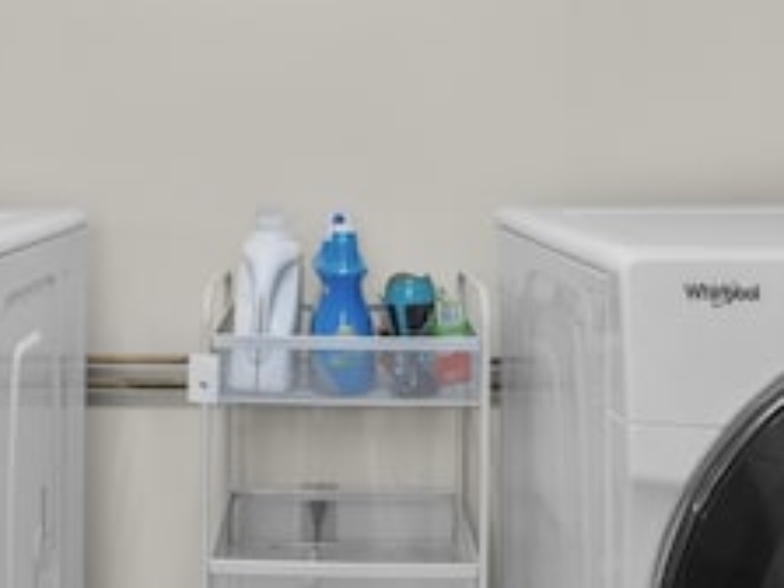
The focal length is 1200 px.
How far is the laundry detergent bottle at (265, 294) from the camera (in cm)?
180.1
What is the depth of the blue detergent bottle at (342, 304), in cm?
180.2
